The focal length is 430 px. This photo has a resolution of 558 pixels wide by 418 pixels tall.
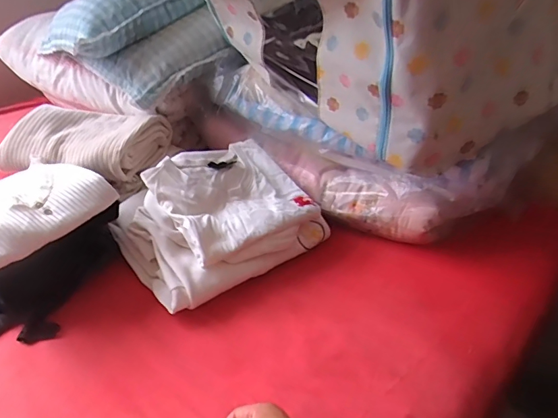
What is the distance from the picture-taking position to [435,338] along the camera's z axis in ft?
2.144

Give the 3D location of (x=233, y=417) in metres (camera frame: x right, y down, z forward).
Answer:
(-0.057, 0.248, 0.509)

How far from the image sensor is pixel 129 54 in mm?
821

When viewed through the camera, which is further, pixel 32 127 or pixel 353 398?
pixel 32 127

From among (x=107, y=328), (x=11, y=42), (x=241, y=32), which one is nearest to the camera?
(x=107, y=328)

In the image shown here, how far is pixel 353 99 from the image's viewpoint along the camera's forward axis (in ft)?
2.153

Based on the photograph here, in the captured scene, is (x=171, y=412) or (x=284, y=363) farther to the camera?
(x=284, y=363)

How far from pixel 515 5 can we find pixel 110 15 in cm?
63.8

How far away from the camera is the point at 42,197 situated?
23.65 inches

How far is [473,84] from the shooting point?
604mm

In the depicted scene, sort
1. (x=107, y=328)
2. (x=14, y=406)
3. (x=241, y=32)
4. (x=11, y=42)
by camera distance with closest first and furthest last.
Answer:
(x=14, y=406) < (x=107, y=328) < (x=241, y=32) < (x=11, y=42)

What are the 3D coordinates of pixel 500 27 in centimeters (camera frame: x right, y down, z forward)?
(27.7, -23.1, 61.2)

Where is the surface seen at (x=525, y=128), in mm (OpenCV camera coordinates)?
(349, -116, 695)

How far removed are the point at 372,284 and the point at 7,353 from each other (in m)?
0.556

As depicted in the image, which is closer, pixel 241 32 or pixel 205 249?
pixel 205 249

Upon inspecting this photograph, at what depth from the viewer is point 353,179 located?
2.581 ft

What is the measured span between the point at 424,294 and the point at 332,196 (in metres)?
0.219

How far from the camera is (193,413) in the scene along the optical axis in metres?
0.530

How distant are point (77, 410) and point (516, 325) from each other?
0.628 metres

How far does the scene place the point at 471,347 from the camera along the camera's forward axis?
2.132 ft

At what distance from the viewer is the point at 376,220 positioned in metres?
0.766

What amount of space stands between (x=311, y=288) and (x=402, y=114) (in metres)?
0.284

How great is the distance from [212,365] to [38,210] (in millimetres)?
329
